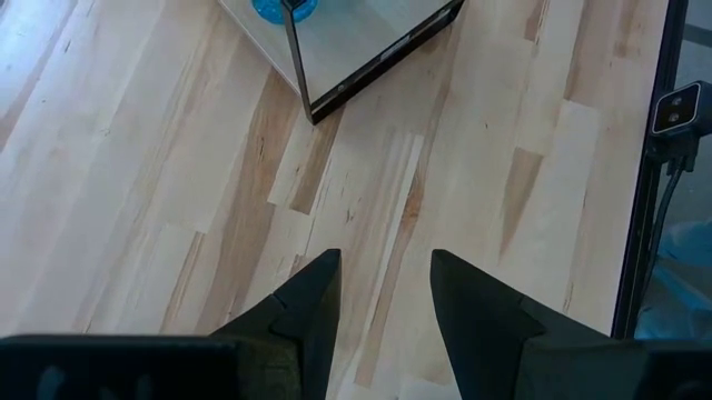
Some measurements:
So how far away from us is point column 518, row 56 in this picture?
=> The range from the camera to point column 518, row 56 is 39.4 centimeters.
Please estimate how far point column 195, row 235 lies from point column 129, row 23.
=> Measured point to point, point column 195, row 235 and point column 129, row 23 are 24.2 centimeters apart.
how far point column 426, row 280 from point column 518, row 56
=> A straight line from point column 426, row 280 to point column 518, row 56 would be 26.5 centimeters long.
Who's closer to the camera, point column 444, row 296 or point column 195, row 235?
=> Of point column 444, row 296 and point column 195, row 235, the shallower in depth is point column 444, row 296.
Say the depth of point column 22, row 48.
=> Judging by eye, point column 22, row 48 is 37.3 centimeters from the camera.
